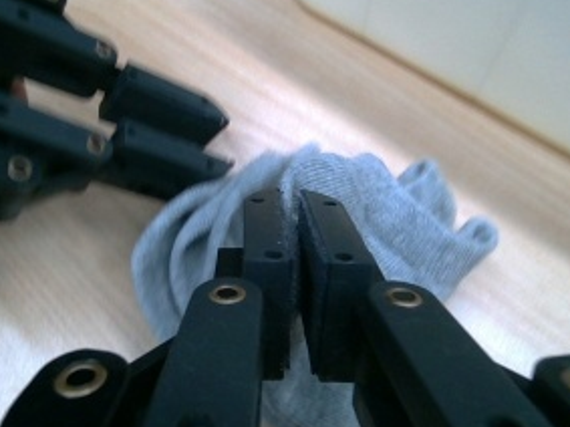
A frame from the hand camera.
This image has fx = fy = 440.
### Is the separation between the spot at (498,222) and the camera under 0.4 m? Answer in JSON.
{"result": true}

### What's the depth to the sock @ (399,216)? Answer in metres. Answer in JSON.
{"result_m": 0.11}

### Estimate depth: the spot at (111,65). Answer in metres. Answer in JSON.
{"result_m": 0.13}

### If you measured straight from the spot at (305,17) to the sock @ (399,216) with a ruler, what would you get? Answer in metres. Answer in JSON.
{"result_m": 0.14}

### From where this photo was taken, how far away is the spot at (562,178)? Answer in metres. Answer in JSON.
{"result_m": 0.17}

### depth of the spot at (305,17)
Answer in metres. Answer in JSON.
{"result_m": 0.22}

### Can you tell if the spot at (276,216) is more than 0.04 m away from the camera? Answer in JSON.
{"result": true}

